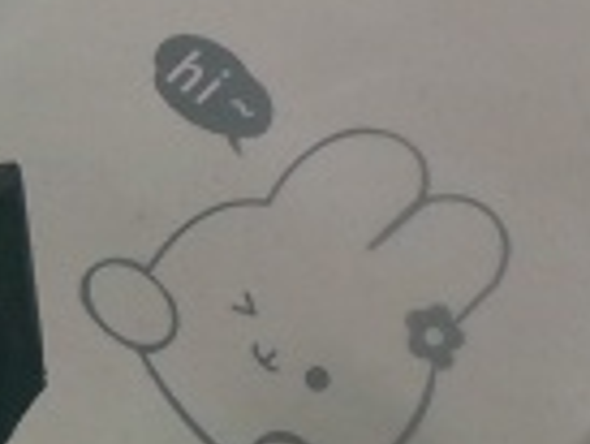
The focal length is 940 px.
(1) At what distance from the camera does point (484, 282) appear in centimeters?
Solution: 18.6 centimetres
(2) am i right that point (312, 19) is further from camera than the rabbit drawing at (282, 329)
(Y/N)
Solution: Y
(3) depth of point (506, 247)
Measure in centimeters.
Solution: 18.8 centimetres
